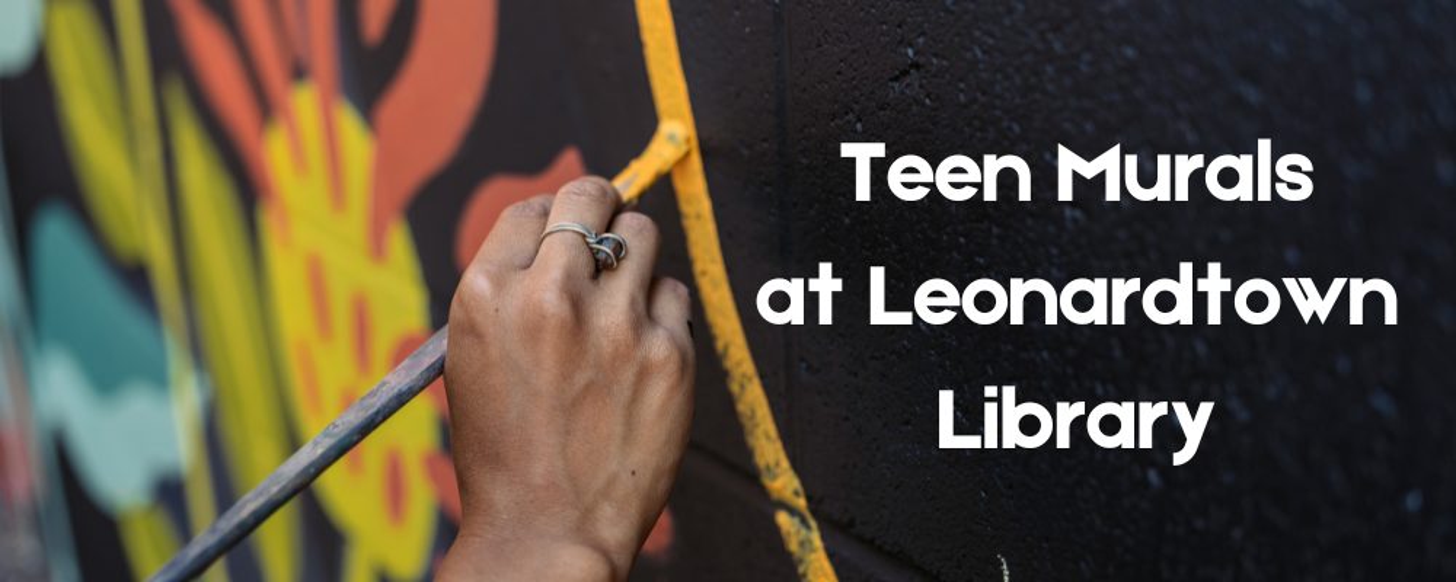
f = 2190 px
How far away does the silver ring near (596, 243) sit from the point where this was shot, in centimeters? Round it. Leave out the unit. 63
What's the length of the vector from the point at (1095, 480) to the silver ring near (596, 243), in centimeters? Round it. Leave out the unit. 16
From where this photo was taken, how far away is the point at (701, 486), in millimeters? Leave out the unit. 818
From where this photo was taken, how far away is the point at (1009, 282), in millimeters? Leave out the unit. 628
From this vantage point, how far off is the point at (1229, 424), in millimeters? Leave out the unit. 570
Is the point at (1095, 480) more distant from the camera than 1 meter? No.
